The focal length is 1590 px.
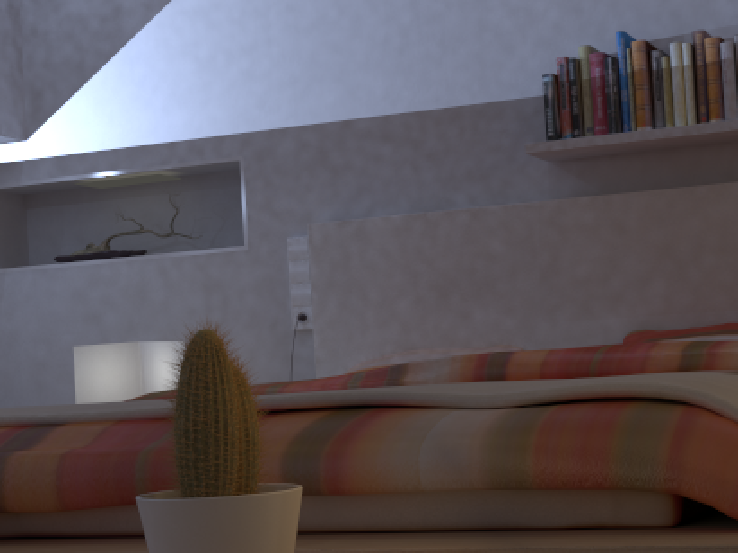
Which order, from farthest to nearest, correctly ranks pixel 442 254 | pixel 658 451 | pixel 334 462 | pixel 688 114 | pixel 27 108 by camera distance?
pixel 27 108 → pixel 442 254 → pixel 688 114 → pixel 334 462 → pixel 658 451

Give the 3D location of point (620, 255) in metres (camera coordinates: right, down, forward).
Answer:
(0.70, -0.06, 4.45)

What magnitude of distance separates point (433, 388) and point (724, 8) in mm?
2856

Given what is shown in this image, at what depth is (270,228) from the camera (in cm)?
499

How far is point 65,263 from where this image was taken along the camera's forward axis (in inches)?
208

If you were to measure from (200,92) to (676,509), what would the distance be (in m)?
3.70

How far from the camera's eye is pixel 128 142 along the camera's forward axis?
5197 mm

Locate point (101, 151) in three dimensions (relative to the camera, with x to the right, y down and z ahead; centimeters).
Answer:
(-88, -41, 524)

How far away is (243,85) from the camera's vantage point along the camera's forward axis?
16.5ft

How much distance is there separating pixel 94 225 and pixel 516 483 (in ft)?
13.6

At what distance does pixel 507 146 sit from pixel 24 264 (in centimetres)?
192

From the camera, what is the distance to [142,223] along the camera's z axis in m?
5.51

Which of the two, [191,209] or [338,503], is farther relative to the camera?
[191,209]

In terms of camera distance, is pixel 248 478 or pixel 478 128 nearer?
pixel 248 478

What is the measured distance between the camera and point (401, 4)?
4.84 m

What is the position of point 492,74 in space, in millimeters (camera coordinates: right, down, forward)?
(366, -596, 4721)

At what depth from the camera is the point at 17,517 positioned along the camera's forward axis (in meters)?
1.87

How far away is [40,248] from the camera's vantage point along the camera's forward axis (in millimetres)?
5673

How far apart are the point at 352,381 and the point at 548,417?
203 centimetres

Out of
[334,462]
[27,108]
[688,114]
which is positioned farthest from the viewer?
[27,108]

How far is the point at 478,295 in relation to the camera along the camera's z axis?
461 centimetres

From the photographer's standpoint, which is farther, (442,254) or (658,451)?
(442,254)

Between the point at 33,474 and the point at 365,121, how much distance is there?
317 cm
